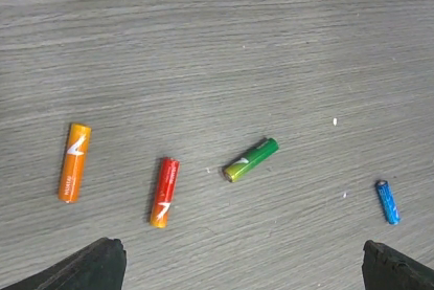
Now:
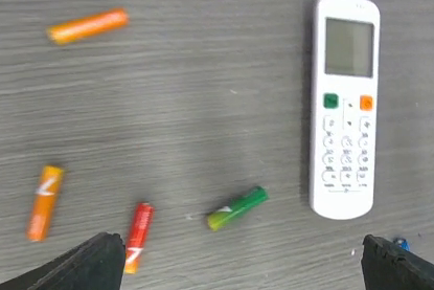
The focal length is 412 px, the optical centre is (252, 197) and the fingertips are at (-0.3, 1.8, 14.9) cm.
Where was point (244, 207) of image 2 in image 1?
[257, 159]
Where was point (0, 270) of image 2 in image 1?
[32, 235]
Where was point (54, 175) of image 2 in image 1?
[83, 133]
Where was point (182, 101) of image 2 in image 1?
[197, 55]
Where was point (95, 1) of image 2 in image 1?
out of view
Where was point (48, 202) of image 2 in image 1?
[78, 162]
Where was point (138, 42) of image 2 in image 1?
out of view
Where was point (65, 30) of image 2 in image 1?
out of view
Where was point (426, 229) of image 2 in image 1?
[399, 171]
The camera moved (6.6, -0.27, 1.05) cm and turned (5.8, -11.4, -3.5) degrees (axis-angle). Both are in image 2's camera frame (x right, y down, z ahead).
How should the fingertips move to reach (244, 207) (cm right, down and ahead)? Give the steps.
Same point in image 1: (257, 159)
Lens distortion: small
With the camera's turn undone = (257, 159) rotated by (-5.8, 11.4, 3.5) degrees = (341, 203)
Disparity in x = 341 - 244 = 97 px
Pixels from centre = 341 - 252 = 89 px
Depth = (focal length × move right - pixels from centre × move ahead) / disparity = (412 × 6.6 - 89 × 1.05) / 97 = (2719.2 - 93.45) / 97 = 2625.75 / 97 = 27.1 cm
Right of the camera = (x - centre x) × depth / focal length = (244 - 252) × 27.1 / 412 = -0.5 cm
Down from the camera = (y - centre y) × depth / focal length = (207 - 197) × 27.1 / 412 = 0.7 cm
Offset = (right, down, depth) - fingertips = (-0.5, 0.7, 27.1) - (-0.3, 1.8, 14.9) = (-0.2, -1.1, 12.2) cm
If I closed now, would that point be between the fingertips? no
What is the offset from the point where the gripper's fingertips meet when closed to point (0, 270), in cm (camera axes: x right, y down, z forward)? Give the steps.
Same point in image 1: (32, 235)
Lens distortion: small
With the camera's turn undone = (32, 235) rotated by (-5.8, 11.4, 3.5) degrees = (123, 263)
Disparity in x = 123 - 0 = 123 px
Pixels from centre = 123 - 252 = -129 px
Depth = (focal length × move right - pixels from centre × move ahead) / disparity = (412 × 6.6 - (-129) × 1.05) / 123 = (2719.2 - (-135.45)) / 123 = 2854.65 / 123 = 23.2 cm
Right of the camera ≈ -14.3 cm
Down from the camera ≈ 4.2 cm
Offset = (right, down, depth) - fingertips = (-14.3, 4.2, 23.2) - (-0.3, 1.8, 14.9) = (-14.0, 2.4, 8.3) cm
If I closed now, would that point be between the fingertips? no
